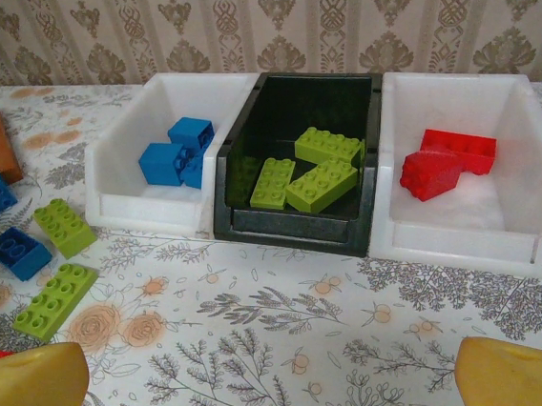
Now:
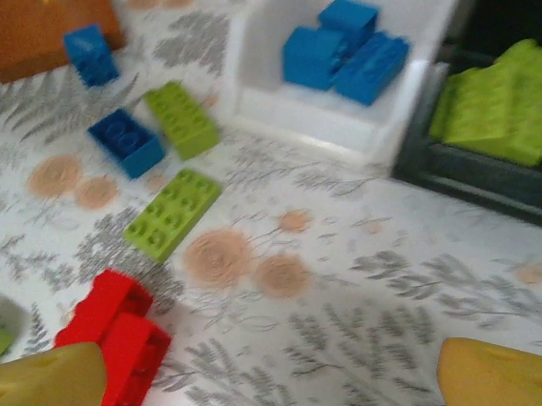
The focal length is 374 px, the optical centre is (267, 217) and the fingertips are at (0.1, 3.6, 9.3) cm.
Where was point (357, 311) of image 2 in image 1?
[201, 342]
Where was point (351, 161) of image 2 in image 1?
[188, 233]
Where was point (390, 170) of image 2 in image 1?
[211, 234]
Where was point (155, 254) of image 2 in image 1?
[39, 335]
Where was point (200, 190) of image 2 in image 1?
[78, 276]
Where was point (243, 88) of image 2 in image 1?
[102, 195]
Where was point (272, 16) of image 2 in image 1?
[121, 141]
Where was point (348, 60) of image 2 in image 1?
[190, 160]
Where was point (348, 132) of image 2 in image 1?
[179, 212]
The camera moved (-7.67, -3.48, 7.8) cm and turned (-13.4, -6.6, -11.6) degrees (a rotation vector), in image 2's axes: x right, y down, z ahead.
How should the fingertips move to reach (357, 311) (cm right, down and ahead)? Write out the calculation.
In image 1: (201, 342)
Lens distortion: small
Corrected for the turn = (201, 342) rotated by (13.4, 6.6, 11.6) degrees = (233, 239)
Parallax in x = 233 - 357 = -124 px
Pixels from centre = 233 - 267 = -34 px
Depth = (focal length * move right - pixels from centre * move ahead) / parallax = (374 * (-7.67) - (-34) * 7.8) / (-124) = (-2868.58 - (-265.2)) / (-124) = -2603.38 / (-124) = 21.0 cm
Right of the camera = (x - centre x) * depth / focal length = (357 - 267) * 21.0 / 374 = 5.1 cm
Down from the camera = (y - centre y) * depth / focal length = (311 - 217) * 21.0 / 374 = 5.3 cm
From the fingertips = (right, down, depth) - fingertips = (5.1, 5.3, 21.0) - (0.1, 3.6, 9.3) = (5.0, 1.7, 11.7) cm
If I closed now, would that point be between the fingertips? no
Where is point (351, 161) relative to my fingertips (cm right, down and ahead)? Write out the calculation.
In image 1: (188, 233)
Lens distortion: small
Corrected for the turn = (188, 233) rotated by (13.4, 6.6, 11.6) degrees = (238, 134)
Parallax in x = 238 - 351 = -113 px
Pixels from centre = 238 - 267 = -29 px
Depth = (focal length * move right - pixels from centre * move ahead) / parallax = (374 * (-7.67) - (-29) * 7.8) / (-113) = (-2868.58 - (-226.2)) / (-113) = -2642.38 / (-113) = 23.4 cm
Right of the camera = (x - centre x) * depth / focal length = (351 - 267) * 23.4 / 374 = 5.3 cm
Down from the camera = (y - centre y) * depth / focal length = (161 - 217) * 23.4 / 374 = -3.5 cm
From the fingertips = (right, down, depth) - fingertips = (5.3, -3.5, 23.4) - (0.1, 3.6, 9.3) = (5.2, -7.1, 14.1) cm
If I closed now, would that point be between the fingertips? no
